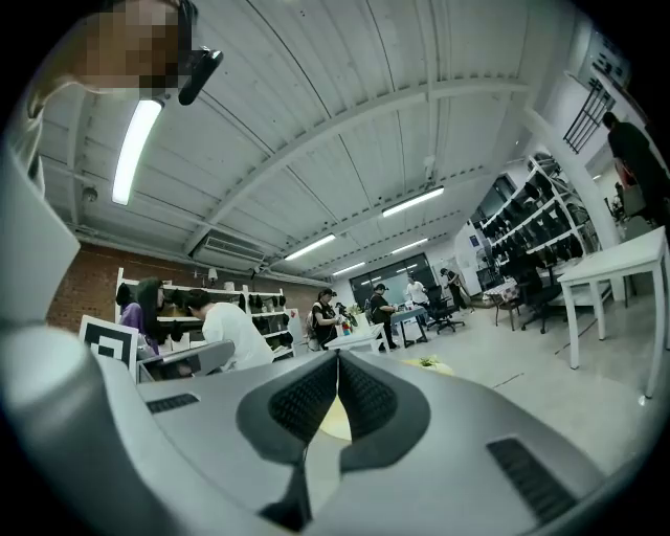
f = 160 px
Between pixel column 289, row 259 and pixel column 213, row 166, what's closest to the camera?
=> pixel column 213, row 166
How much distance separates the camera from pixel column 230, row 295 (m)?
=> 2.52
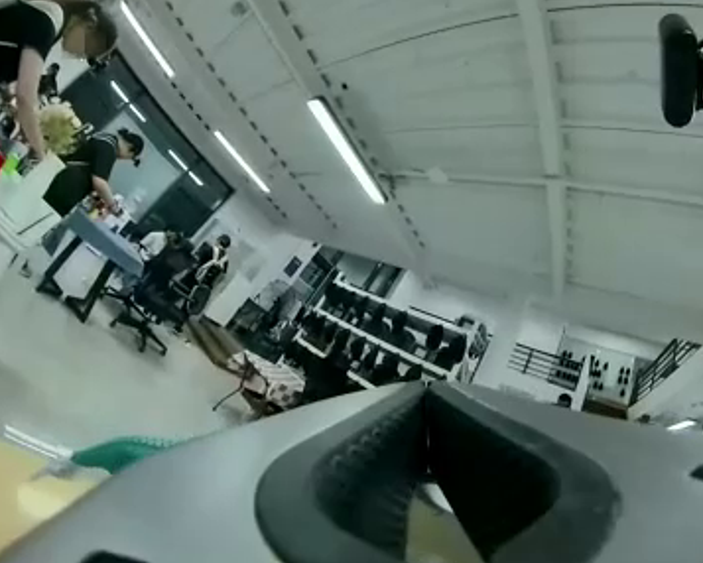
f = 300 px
Between pixel column 213, row 44 and pixel column 540, row 213, what's closest to the camera?
=> pixel column 540, row 213
How much distance separates the camera from pixel column 451, row 199 (m)?
=> 2.79
